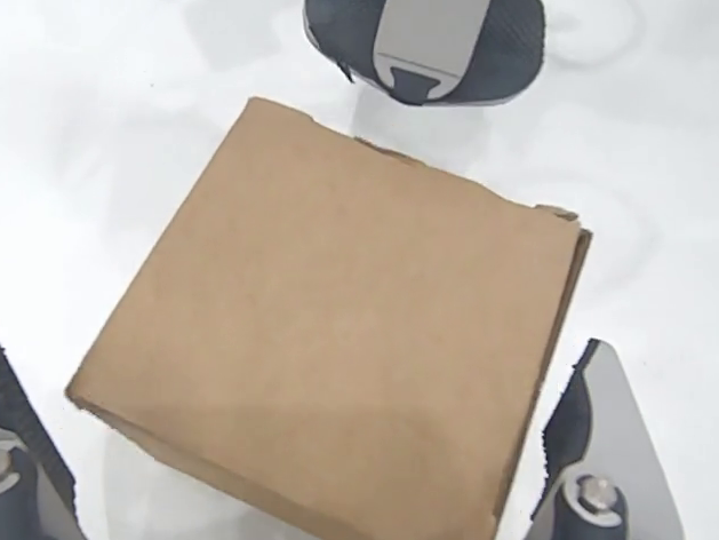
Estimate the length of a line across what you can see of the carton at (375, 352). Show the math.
Actual span ~ 7.9 cm
Opposite edges: (142, 265), (533, 411)
Span in the image = sqrt((533 - 142)**2 + (411 - 265)**2) = 417 px
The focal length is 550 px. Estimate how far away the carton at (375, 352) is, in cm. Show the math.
Distance from the camera = focal length * actual span / span in the image = 550 * 7.9 / 417 = 10.4 cm
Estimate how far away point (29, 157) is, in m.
0.216
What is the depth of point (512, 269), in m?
0.109
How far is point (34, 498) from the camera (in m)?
0.079
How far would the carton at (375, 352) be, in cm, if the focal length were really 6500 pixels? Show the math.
Distance from the camera = focal length * actual span / span in the image = 6500 * 7.9 / 417 = 123.1 cm
